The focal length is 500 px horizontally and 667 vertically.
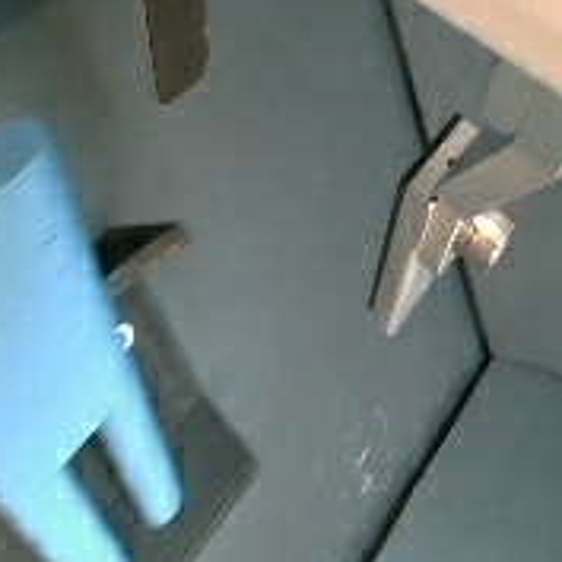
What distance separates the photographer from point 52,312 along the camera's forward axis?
12.9 cm

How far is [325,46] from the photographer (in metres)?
0.298

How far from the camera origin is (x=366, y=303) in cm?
32.6

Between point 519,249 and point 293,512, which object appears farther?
point 519,249

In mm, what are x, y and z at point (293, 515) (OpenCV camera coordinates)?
(7, 105, 298)

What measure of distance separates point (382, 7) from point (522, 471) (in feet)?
0.855

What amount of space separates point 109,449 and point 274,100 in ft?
0.553

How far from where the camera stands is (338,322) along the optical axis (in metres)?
0.313

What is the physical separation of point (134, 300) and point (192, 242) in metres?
0.039

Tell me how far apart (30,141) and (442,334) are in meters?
0.322

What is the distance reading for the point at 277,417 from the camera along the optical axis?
0.947 feet

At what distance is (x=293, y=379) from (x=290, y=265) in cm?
5.1

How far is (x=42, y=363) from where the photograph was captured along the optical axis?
0.133m

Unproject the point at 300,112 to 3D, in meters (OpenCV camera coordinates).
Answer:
(0.011, -0.074, 0.289)

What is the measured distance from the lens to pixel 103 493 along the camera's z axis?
0.728 feet

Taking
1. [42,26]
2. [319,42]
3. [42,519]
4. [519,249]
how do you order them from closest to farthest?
[42,519]
[42,26]
[319,42]
[519,249]

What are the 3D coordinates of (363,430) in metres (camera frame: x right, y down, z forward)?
(0.054, 0.073, 0.330)

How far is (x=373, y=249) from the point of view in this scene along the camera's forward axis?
1.078ft

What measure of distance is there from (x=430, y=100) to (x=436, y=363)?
142mm

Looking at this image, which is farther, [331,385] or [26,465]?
[331,385]

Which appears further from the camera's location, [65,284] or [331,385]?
[331,385]

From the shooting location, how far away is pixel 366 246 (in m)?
0.325

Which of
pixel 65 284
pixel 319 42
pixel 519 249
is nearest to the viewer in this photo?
pixel 65 284
